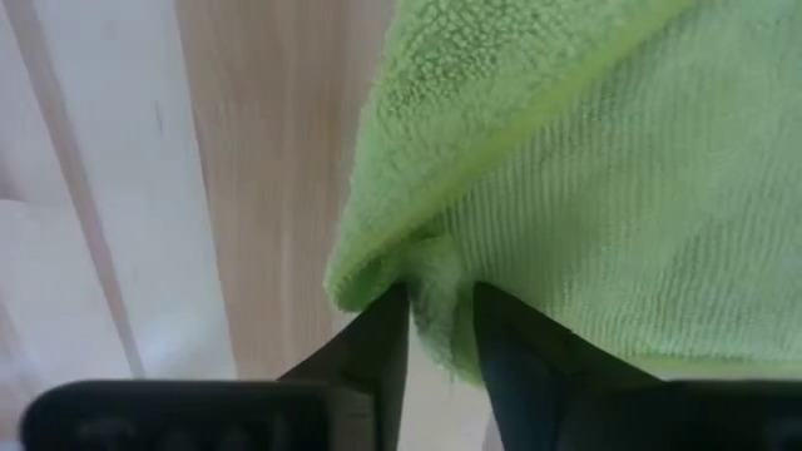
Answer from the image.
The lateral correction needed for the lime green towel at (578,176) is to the right.
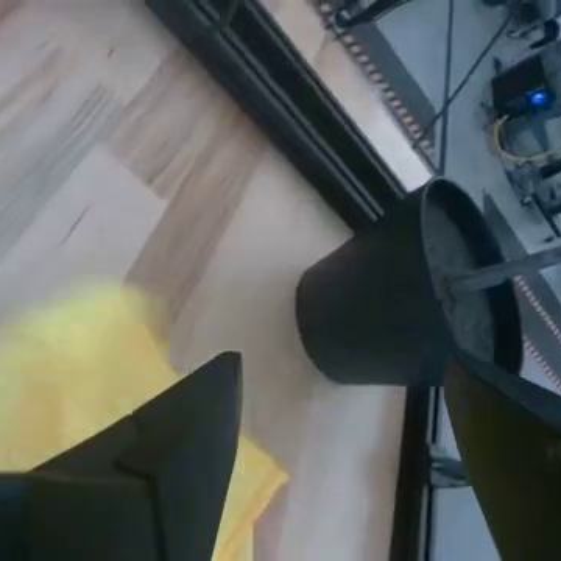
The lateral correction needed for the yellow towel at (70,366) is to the left.
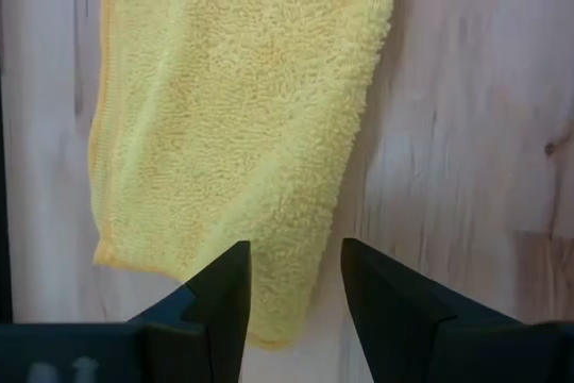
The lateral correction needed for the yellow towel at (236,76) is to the left.
